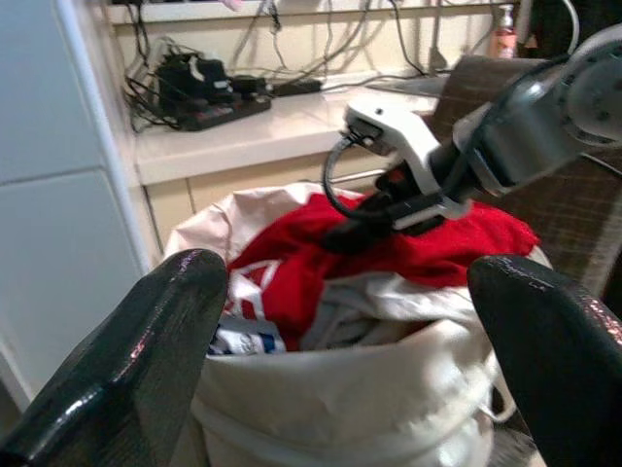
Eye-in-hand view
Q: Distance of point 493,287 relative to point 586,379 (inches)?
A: 1.2
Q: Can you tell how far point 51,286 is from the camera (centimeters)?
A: 31.0
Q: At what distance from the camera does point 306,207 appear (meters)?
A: 0.378
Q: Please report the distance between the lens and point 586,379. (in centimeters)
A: 6.4
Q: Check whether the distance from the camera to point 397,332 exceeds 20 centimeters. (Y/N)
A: Y.
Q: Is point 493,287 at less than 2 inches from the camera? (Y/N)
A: N.
